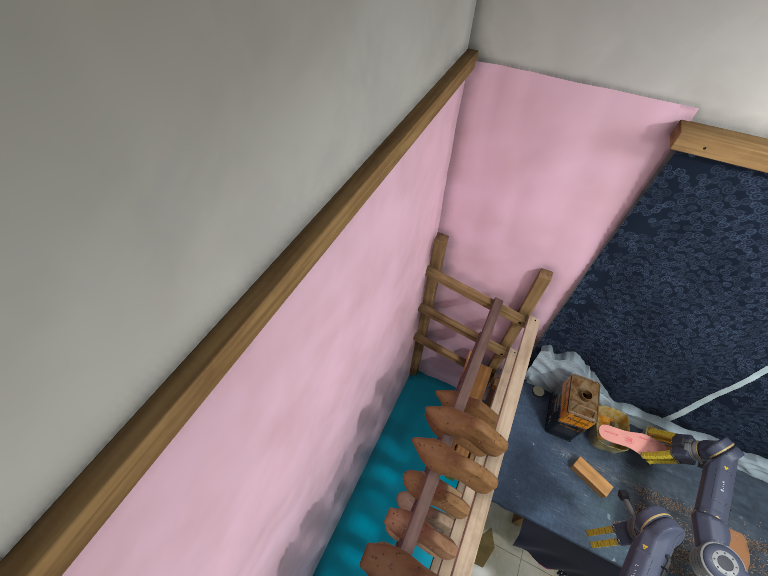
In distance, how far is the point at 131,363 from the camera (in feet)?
1.117

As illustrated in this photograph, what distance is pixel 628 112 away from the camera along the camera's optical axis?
0.888 m

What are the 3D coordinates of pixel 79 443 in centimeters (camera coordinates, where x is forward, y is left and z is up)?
(32.1, 26.0, -13.3)

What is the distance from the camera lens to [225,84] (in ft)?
1.057

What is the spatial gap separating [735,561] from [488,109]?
55.54 inches

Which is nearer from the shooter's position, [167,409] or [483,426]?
[167,409]

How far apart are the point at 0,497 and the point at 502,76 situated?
3.708ft

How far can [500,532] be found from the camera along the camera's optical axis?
2109 mm

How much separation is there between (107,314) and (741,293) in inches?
56.35

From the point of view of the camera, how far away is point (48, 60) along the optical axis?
20.9 centimetres

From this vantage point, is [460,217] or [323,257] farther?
[460,217]

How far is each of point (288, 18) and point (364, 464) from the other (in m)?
2.073

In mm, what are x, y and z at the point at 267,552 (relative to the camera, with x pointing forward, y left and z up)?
(928, 288, -654)

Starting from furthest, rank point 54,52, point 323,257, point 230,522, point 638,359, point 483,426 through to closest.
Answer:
point 638,359
point 483,426
point 230,522
point 323,257
point 54,52

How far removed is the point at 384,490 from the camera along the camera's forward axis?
1.919 metres

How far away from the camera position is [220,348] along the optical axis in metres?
0.411

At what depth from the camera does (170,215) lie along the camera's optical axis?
0.320 metres

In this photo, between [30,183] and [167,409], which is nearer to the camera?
[30,183]

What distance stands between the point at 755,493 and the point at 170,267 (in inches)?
84.93

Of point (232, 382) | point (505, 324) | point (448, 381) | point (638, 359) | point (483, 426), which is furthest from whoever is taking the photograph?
point (448, 381)

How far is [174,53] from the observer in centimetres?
27.2

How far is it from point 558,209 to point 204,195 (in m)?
1.073

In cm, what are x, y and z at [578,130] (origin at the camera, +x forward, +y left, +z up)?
(96.3, -49.9, 40.4)
